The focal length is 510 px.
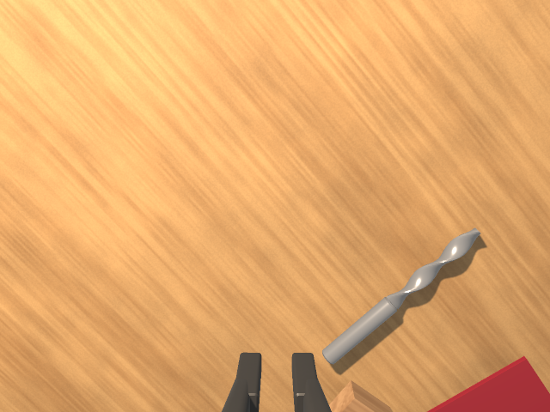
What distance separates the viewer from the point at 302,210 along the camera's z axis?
10.11 inches

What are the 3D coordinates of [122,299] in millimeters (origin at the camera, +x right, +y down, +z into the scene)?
(-81, 50, 271)

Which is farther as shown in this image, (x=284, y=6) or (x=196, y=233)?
(x=196, y=233)

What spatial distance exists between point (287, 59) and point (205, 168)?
66mm

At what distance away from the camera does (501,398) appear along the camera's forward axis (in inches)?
10.79

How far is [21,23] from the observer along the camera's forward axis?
24.0cm

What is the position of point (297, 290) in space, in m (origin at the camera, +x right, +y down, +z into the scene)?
(0.012, 0.044, 0.267)

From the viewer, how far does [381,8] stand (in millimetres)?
234

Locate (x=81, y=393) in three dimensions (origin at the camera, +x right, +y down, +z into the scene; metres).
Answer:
(-0.108, 0.105, 0.285)

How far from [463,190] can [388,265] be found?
0.053m

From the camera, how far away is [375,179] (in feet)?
0.827

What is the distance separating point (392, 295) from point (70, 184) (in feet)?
0.564

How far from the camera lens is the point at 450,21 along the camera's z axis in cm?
23.4

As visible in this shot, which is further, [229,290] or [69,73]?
[229,290]

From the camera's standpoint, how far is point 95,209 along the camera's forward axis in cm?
26.0

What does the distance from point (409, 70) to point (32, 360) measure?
0.250m

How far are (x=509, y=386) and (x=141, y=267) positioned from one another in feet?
0.673

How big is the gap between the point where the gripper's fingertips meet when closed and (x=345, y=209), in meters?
0.109

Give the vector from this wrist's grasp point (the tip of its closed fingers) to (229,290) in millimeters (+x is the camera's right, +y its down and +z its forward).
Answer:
(-25, -7, 102)

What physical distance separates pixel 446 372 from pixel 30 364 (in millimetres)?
227

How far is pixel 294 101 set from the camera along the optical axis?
245 mm

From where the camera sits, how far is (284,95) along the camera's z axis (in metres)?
0.244

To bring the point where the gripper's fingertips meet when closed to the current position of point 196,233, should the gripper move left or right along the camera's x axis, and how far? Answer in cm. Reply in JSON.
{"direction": "left", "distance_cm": 4.1}
